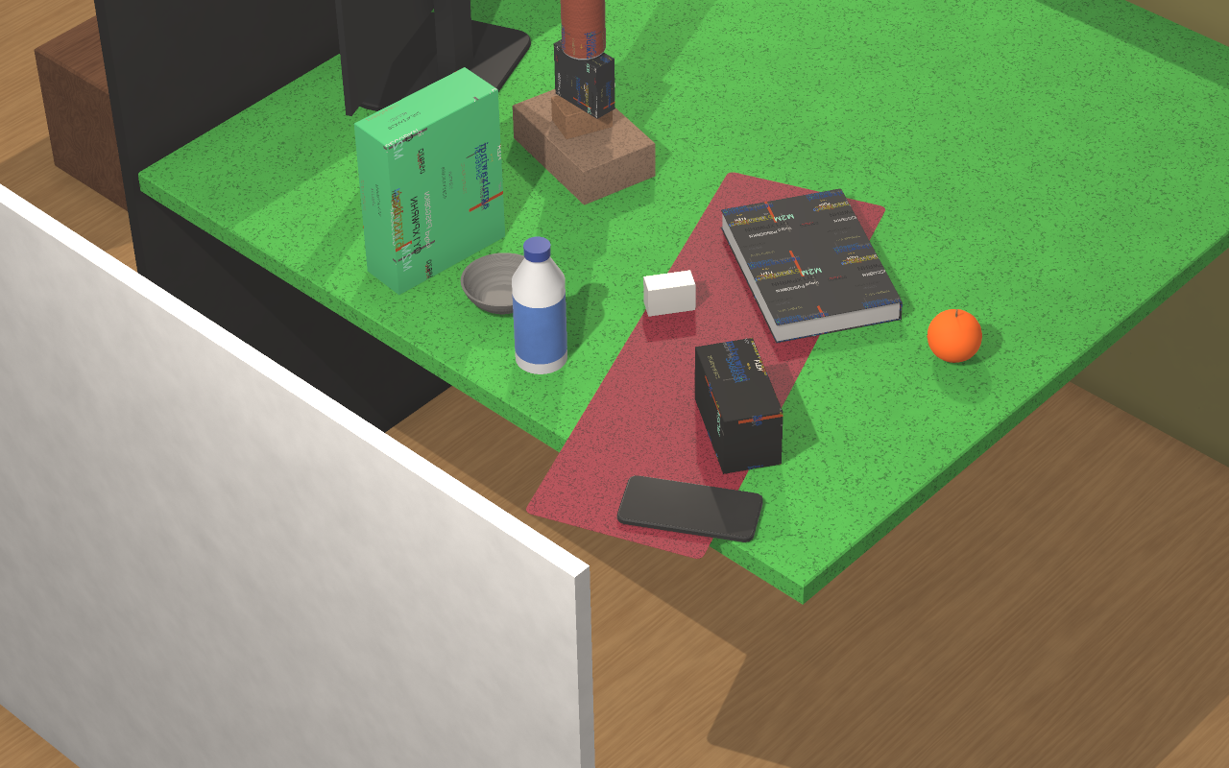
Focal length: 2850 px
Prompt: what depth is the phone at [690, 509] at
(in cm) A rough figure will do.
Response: 306 centimetres

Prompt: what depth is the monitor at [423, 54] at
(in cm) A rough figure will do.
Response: 370 centimetres

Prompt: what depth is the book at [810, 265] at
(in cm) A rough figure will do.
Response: 333 centimetres

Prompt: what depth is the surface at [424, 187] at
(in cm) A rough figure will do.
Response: 328 centimetres

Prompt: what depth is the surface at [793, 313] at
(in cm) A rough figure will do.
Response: 327 centimetres

